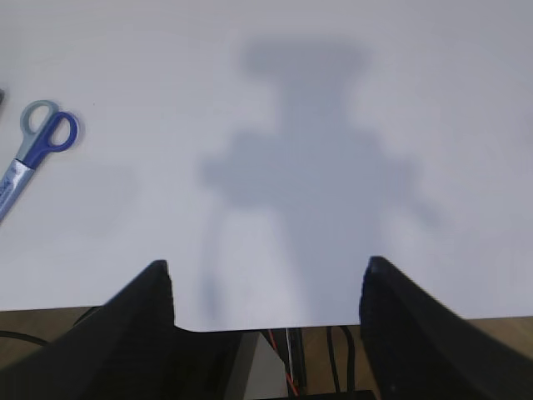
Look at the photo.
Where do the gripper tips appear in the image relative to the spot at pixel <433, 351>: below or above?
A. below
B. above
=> B
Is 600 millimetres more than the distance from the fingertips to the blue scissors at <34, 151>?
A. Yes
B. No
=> A
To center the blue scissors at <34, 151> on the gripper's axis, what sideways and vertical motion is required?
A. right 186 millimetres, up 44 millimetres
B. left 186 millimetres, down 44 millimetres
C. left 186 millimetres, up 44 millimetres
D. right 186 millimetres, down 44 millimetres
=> B
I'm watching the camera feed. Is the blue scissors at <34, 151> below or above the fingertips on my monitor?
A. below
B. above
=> B
